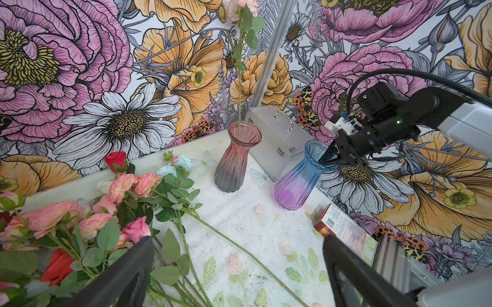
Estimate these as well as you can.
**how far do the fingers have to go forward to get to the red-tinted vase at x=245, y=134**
The red-tinted vase at x=245, y=134 is 40.9 centimetres ahead.

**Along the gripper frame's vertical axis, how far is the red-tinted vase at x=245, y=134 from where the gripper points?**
You'd move 10.7 centimetres down.

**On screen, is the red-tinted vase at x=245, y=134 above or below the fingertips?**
The red-tinted vase at x=245, y=134 appears above the fingertips in the picture.

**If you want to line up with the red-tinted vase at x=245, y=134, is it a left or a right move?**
Right, I think.

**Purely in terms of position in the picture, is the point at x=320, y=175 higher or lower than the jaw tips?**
In the picture, the point at x=320, y=175 appears higher than the jaw tips.

